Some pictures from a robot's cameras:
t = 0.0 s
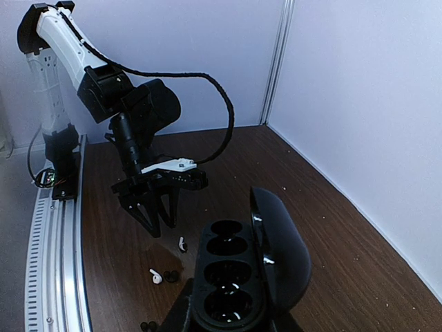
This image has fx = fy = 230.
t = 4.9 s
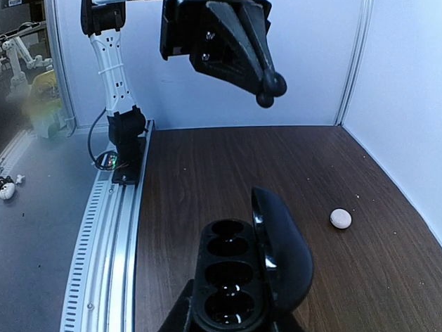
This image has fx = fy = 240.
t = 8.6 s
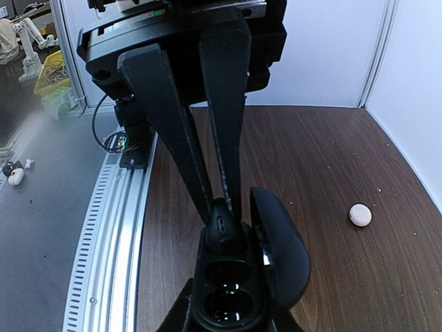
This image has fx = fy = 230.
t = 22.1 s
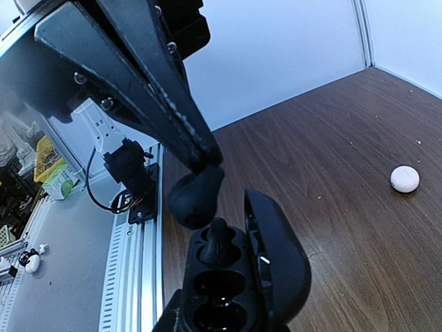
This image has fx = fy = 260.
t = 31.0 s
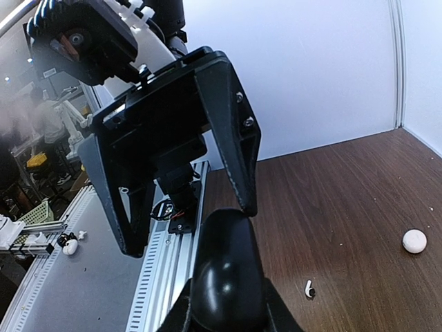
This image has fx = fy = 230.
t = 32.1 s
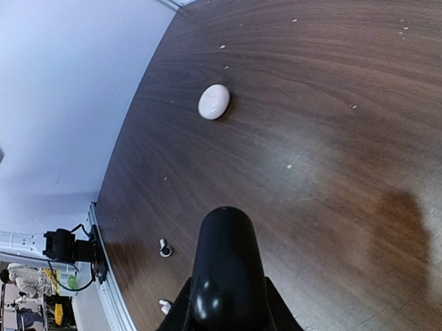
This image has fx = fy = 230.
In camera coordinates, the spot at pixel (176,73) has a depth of 45.7 centimetres.
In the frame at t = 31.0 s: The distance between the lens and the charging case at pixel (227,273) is 6.4 centimetres.
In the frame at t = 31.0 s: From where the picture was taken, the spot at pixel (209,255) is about 7.3 centimetres away.
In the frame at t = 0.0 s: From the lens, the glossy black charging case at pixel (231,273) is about 7.7 centimetres away.
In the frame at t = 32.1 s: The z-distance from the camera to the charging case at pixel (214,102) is 29.7 centimetres.
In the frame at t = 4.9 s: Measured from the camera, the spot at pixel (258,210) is 9.4 centimetres away.
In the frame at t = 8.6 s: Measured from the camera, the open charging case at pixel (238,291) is 6.8 centimetres away.
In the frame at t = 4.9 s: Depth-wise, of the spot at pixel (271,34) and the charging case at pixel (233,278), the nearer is the charging case at pixel (233,278).
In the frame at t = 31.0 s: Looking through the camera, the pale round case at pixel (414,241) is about 31.2 centimetres away.
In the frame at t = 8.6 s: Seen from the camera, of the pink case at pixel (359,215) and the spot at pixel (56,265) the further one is the pink case at pixel (359,215).
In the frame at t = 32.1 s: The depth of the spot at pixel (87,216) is 70.8 centimetres.
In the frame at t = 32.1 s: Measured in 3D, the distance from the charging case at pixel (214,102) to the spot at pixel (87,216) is 67.2 centimetres.
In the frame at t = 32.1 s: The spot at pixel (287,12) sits 26.6 centimetres from the camera.
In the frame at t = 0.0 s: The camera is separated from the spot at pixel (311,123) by 76.8 centimetres.
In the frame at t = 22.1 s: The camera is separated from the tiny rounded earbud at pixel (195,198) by 6.9 centimetres.
